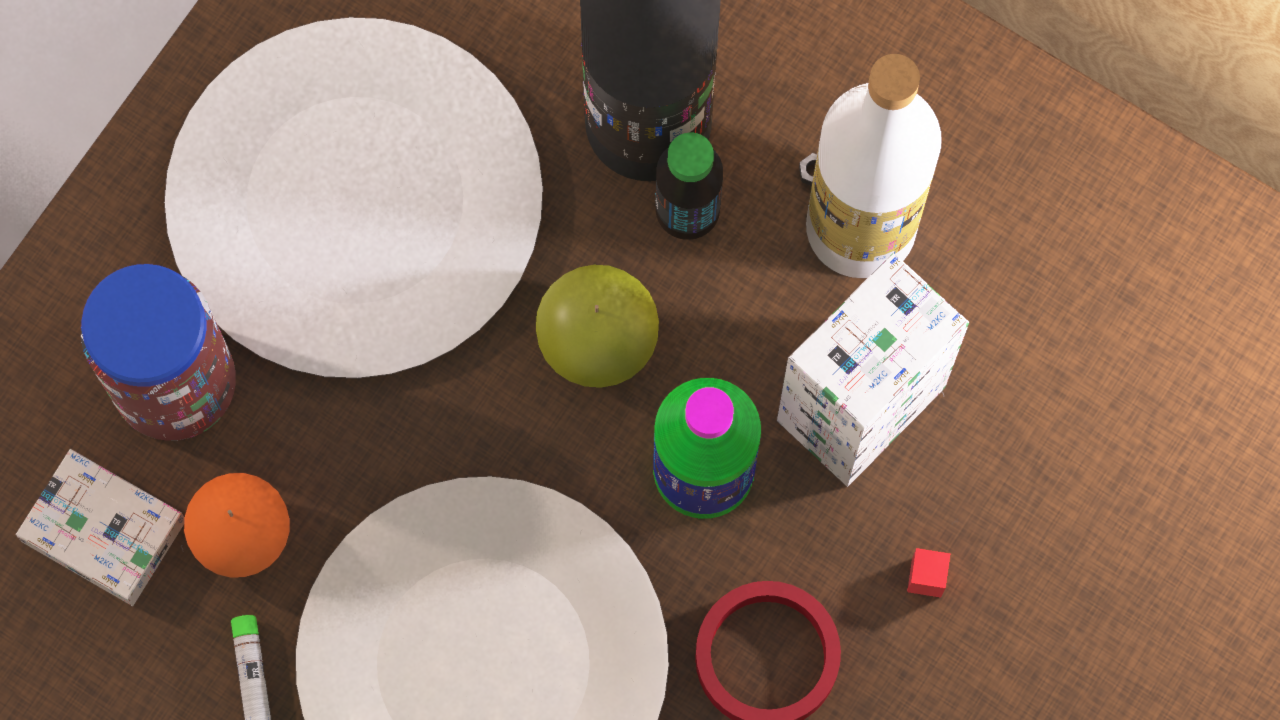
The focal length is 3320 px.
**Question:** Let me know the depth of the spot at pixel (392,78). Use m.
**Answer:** 2.30 meters

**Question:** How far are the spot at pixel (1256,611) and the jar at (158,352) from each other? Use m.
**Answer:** 0.75 meters

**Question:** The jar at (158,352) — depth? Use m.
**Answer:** 2.10 meters

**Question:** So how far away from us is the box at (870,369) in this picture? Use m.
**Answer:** 2.08 meters

